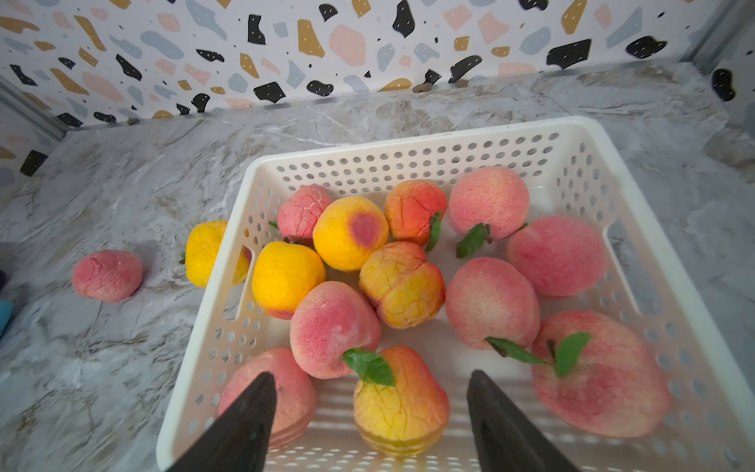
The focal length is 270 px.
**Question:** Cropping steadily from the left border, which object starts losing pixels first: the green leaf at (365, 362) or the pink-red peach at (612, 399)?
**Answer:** the green leaf

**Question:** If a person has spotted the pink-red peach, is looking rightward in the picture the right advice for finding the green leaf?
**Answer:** no

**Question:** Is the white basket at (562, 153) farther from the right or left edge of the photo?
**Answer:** left

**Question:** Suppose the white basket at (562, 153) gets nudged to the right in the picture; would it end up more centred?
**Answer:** no

